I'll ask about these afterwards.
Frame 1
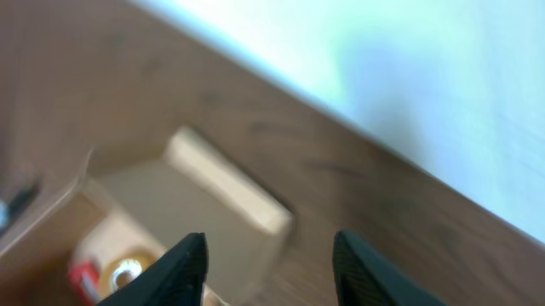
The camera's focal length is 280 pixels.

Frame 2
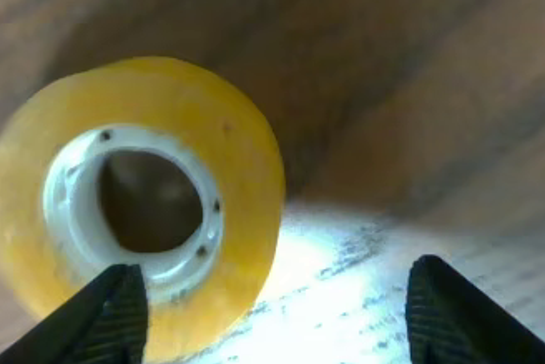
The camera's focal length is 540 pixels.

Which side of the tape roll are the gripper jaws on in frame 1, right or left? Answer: right
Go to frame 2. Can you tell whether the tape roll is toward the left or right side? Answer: left
